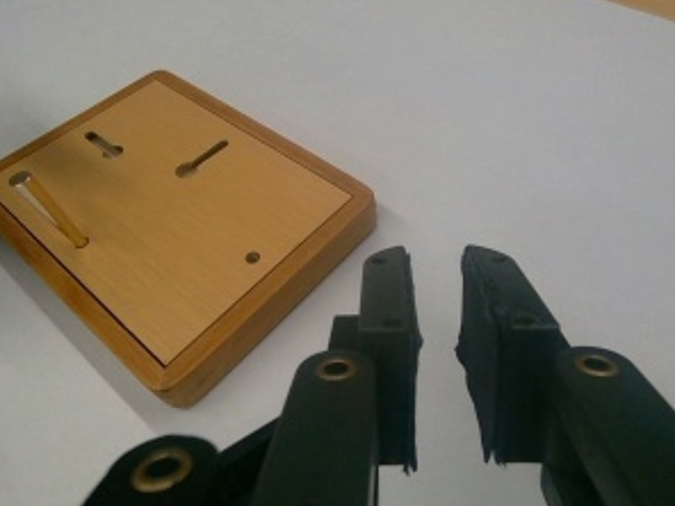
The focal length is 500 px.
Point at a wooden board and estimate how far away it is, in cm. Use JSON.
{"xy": [222, 238], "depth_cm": 21.3}
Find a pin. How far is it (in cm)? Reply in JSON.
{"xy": [23, 181], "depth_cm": 20.6}
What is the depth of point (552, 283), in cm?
21.6
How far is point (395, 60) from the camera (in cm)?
31.8
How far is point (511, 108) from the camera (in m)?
0.285
